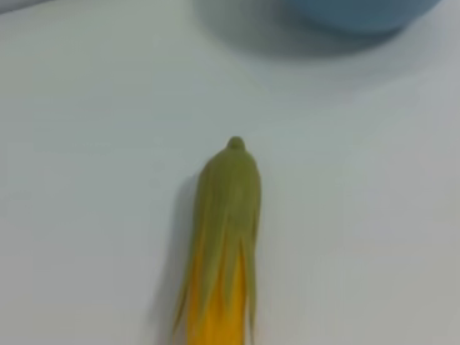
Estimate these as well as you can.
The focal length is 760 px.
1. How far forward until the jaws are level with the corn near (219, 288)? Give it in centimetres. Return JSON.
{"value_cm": 30.5}
